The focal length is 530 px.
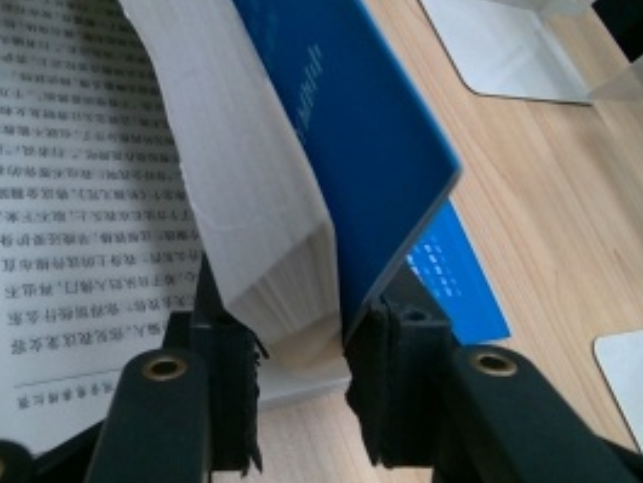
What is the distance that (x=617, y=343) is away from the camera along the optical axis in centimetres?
26.9

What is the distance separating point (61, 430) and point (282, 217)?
3.53 inches

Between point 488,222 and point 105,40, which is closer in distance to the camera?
point 105,40

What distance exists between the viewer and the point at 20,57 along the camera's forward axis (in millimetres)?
166

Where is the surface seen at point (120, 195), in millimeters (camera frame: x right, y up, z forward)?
(-64, 15, 162)

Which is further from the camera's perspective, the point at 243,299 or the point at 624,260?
the point at 624,260

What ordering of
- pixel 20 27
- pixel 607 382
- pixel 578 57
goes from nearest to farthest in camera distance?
pixel 20 27 < pixel 607 382 < pixel 578 57

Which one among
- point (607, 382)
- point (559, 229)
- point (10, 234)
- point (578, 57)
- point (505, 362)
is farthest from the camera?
point (578, 57)

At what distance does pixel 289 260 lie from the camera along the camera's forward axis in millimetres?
80

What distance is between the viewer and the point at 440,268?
0.730 feet

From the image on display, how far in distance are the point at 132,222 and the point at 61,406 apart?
0.194 feet

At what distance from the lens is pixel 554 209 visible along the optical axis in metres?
0.298

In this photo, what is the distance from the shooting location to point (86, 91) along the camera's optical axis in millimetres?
173

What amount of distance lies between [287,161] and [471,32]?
0.302 meters

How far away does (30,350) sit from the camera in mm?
128

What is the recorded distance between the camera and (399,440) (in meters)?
0.080

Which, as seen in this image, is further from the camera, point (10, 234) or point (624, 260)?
point (624, 260)

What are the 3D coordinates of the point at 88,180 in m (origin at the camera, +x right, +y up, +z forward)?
(-0.073, 0.019, 0.158)

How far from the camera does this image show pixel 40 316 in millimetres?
133

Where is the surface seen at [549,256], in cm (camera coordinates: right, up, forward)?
(11.1, -0.7, 27.6)

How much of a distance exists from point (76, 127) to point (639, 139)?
0.386m

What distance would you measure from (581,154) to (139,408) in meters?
0.345

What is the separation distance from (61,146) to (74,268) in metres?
0.042
